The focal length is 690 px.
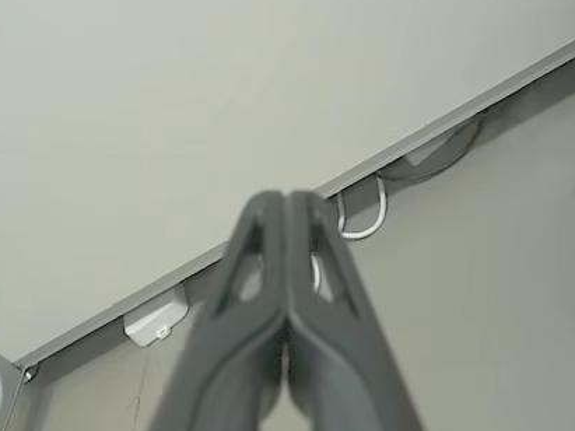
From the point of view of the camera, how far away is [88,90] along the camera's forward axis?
2.457 feet

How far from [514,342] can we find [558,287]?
0.069 meters

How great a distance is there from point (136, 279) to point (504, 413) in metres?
0.516

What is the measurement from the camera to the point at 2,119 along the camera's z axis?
76.5 centimetres

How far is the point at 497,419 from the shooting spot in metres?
0.609

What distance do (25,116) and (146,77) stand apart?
5.75 inches

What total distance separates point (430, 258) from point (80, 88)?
17.04 inches

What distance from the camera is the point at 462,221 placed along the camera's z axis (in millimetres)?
790

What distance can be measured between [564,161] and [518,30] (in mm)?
154

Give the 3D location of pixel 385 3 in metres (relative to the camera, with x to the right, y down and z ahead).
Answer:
(0.101, -0.222, 0.708)

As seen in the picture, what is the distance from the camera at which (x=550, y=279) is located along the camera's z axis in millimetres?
669

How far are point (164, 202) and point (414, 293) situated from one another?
324 mm

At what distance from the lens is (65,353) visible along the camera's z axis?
1.119 meters

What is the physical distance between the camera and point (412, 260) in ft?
2.605

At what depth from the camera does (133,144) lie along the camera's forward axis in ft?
2.614

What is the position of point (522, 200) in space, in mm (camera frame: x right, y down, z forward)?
(258, -16, 756)

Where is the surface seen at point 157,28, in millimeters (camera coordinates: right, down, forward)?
(-137, -195, 709)

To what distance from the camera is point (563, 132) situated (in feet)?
2.572
